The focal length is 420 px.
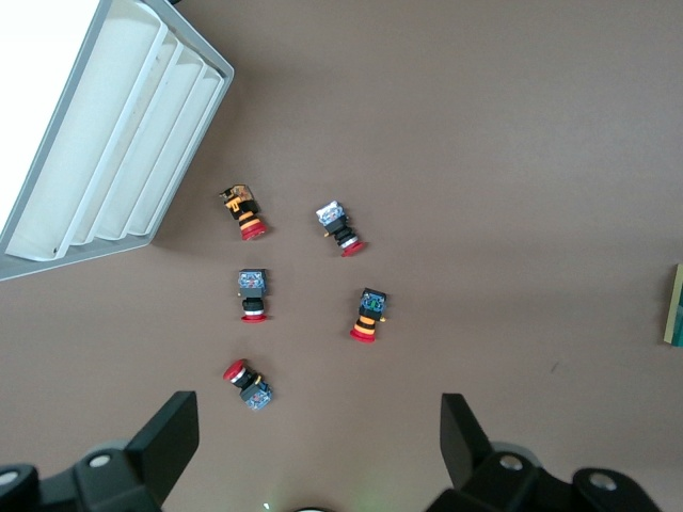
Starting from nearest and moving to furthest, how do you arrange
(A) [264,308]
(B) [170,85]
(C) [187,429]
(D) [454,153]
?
(C) [187,429] < (B) [170,85] < (D) [454,153] < (A) [264,308]

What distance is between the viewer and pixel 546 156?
59.1 cm

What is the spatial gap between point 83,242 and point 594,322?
70.5 centimetres

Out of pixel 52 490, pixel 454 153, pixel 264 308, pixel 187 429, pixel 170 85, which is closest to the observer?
pixel 52 490

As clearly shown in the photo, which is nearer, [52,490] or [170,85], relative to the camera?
[52,490]

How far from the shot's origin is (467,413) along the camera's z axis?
13.2 centimetres

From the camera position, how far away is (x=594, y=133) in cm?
58.4

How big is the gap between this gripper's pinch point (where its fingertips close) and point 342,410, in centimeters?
52.8

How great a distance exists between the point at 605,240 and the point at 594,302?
9.5 centimetres

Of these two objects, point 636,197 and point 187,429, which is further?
point 636,197

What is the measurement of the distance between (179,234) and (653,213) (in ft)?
2.30

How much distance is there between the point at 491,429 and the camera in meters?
0.66

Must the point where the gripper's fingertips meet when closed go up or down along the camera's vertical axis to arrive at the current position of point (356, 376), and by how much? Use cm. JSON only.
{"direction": "down", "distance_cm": 12.0}

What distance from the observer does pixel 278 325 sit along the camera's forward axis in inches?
25.28

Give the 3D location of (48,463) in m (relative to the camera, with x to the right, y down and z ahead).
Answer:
(-0.499, 0.342, 0.692)

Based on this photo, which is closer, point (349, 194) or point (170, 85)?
point (170, 85)

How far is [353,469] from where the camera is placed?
678 millimetres

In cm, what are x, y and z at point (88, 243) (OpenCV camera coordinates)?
(-29.7, -2.0, 47.4)

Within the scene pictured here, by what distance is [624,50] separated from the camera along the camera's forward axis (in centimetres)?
56.6

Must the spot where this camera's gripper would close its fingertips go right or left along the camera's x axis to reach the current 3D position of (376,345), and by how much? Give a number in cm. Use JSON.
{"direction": "right", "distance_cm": 5.9}

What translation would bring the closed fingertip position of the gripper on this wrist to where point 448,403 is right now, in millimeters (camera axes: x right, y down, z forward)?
(45, -14, -25)

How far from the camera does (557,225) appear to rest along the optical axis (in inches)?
23.88

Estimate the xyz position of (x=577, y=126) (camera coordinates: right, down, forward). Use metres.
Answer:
(0.331, -0.191, 0.583)

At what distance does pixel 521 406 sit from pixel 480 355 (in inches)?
4.33

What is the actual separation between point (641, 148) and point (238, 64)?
0.59m

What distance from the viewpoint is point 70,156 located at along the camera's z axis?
14.67 inches

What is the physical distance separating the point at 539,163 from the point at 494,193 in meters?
0.08
